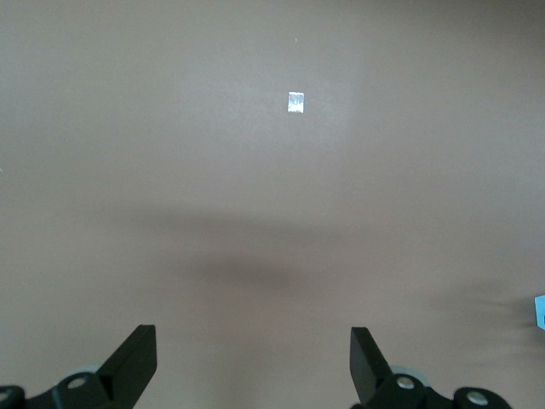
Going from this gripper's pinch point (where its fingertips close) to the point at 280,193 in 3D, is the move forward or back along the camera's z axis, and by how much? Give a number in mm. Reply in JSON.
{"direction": "forward", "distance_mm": 382}

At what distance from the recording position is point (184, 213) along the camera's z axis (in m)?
0.543

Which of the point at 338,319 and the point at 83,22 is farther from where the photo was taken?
the point at 338,319

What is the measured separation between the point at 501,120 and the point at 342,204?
0.977ft

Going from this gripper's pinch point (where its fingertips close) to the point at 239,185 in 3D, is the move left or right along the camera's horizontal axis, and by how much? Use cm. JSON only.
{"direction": "left", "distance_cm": 4.8}

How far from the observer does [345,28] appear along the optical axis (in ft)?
1.664

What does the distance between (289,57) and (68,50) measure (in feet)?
1.098

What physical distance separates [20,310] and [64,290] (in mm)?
84

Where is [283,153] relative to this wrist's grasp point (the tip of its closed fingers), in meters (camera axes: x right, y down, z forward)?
(0.023, -0.150, 0.371)

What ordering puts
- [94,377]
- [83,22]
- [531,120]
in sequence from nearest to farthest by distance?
[94,377]
[83,22]
[531,120]

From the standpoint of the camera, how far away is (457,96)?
0.534m

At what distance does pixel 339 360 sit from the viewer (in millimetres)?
603

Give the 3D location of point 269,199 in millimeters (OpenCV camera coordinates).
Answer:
(-9, -14, 547)

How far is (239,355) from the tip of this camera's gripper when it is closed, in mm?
476

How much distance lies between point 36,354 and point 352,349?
64.8cm

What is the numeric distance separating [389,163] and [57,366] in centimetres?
67.5

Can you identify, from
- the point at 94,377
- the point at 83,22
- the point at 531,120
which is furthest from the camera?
the point at 531,120

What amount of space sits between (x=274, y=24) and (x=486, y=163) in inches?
16.43

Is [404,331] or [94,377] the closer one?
[94,377]

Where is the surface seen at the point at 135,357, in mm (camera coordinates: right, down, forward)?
(-55, 58, 128)

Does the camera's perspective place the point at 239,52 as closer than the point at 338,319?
Yes

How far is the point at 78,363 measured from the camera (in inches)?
22.75

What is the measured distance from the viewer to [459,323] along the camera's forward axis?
0.603 metres

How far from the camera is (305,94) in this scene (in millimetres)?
521

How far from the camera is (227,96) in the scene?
1.692 ft

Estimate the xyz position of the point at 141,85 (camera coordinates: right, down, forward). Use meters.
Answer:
(-0.206, -0.189, 0.506)

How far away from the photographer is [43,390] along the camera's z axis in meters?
0.581
